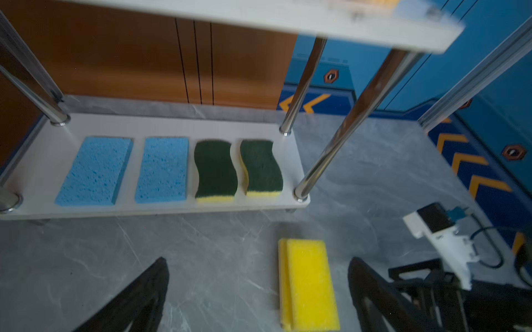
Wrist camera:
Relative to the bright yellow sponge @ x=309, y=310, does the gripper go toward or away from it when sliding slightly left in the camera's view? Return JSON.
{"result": "away from"}
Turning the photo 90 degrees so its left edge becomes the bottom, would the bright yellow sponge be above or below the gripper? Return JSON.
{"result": "above"}
